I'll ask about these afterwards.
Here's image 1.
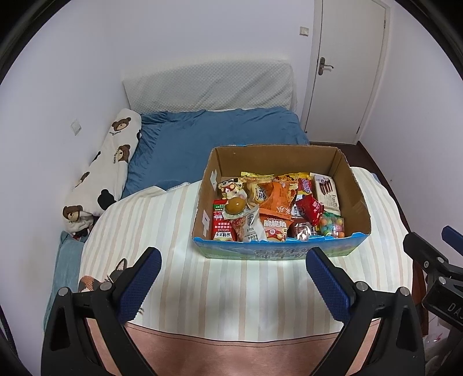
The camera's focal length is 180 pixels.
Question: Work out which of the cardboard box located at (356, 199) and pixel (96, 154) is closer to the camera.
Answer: cardboard box located at (356, 199)

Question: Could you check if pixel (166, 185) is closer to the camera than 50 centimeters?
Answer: no

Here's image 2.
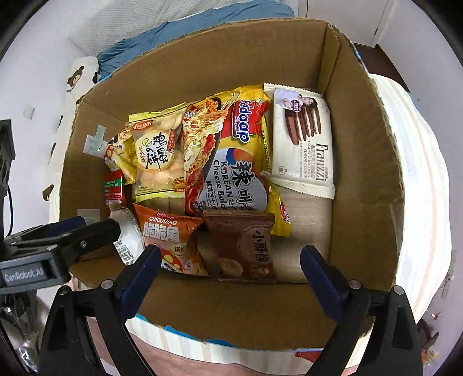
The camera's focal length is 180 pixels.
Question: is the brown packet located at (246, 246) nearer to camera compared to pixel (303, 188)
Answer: no

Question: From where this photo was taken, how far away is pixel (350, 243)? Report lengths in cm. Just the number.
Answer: 12

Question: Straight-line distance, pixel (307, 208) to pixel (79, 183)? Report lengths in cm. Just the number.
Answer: 29

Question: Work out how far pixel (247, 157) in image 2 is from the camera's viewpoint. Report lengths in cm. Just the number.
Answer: 16

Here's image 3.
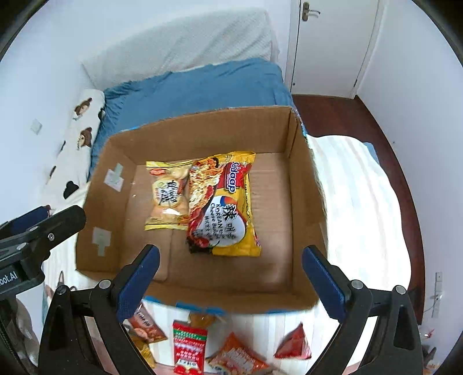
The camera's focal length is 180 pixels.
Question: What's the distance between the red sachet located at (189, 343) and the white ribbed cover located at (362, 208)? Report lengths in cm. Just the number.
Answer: 34

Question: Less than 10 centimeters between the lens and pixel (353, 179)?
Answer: no

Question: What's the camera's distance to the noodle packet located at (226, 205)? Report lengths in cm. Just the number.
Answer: 23

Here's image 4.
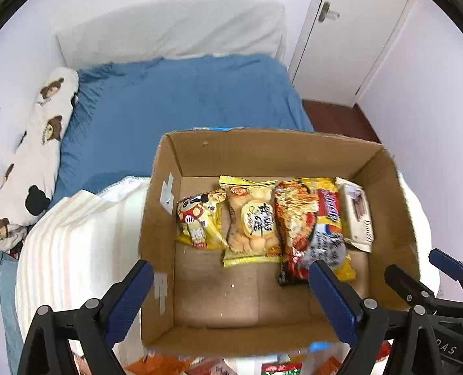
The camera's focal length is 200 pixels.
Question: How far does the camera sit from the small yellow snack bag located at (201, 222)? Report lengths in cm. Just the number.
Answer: 24

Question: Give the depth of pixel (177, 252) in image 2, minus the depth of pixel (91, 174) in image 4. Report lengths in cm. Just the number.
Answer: -49

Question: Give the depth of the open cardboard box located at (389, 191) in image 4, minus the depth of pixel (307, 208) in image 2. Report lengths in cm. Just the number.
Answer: 7

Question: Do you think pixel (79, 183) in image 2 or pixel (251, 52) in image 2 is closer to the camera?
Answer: pixel (251, 52) in image 2

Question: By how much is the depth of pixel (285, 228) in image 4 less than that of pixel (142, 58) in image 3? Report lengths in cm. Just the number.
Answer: 65

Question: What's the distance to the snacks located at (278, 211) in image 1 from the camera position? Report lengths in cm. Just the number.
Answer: 36

